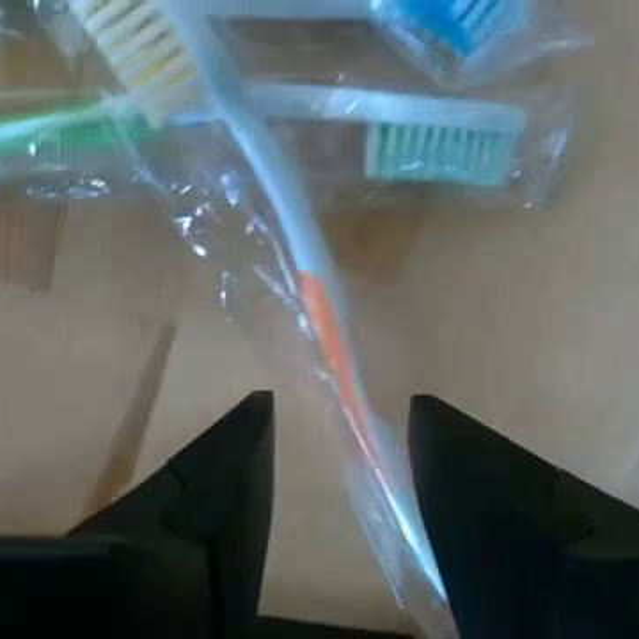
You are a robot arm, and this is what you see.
From the wrist camera's point of view, how high or low is the toothbrush at pixel column 153, row 36 relative to the gripper's aim? Tell me briefly.
Move 6.8 centimetres up.
How far laterally do the gripper fingers have to travel to be aligned with the toothbrush at pixel column 153, row 36? Tell me briefly.
About 3.3 centimetres to the left, I think.
remaining TCP advance to the toothbrush at pixel column 153, row 36? Tell me briefly.
It's 1.3 centimetres.
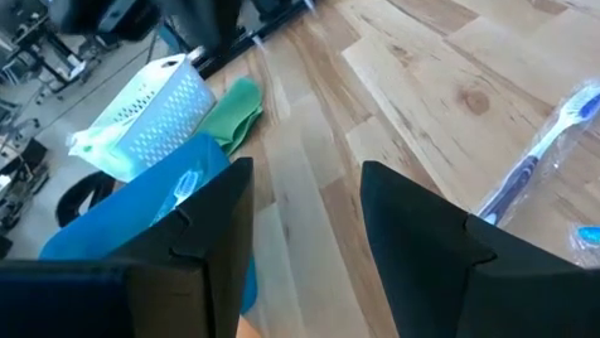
How far laterally do the gripper fingers have to travel to be aligned with the handle at pixel column 517, row 179? Tell me briefly.
About 14.7 centimetres to the right, I think.
remaining TCP advance to the handle at pixel column 517, row 179? Tell me briefly.
It's 13.4 centimetres.
